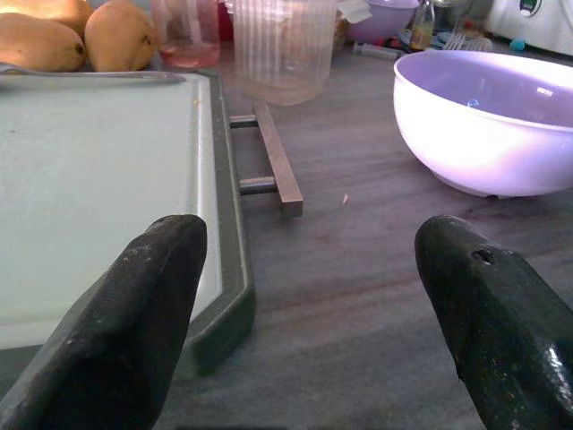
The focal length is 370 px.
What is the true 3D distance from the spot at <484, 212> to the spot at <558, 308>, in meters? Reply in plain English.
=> That's roughly 0.153 m.
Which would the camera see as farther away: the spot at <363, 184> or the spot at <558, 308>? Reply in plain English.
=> The spot at <363, 184> is the more distant one.
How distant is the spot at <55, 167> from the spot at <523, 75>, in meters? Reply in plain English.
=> Roughly 0.288 m.
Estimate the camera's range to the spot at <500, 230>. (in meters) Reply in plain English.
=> The camera is 0.187 m from the spot at <500, 230>.
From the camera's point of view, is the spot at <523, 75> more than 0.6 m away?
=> no
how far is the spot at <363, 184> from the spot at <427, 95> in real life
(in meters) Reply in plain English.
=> Estimated: 0.061 m.
